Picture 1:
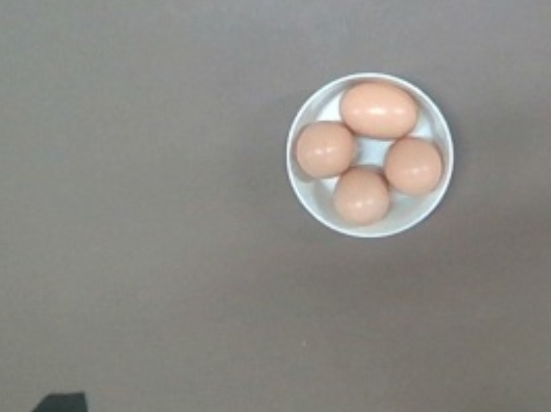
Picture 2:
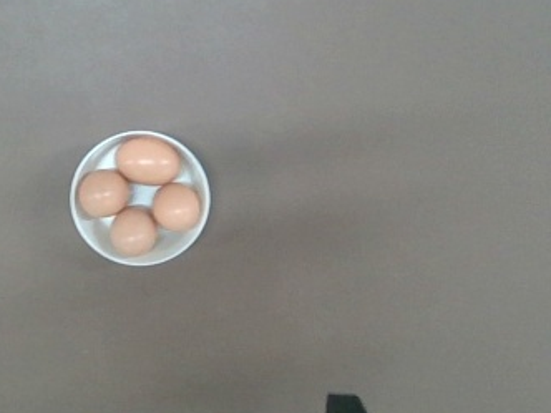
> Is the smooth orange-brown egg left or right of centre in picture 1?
Right
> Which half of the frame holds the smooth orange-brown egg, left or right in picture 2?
Left
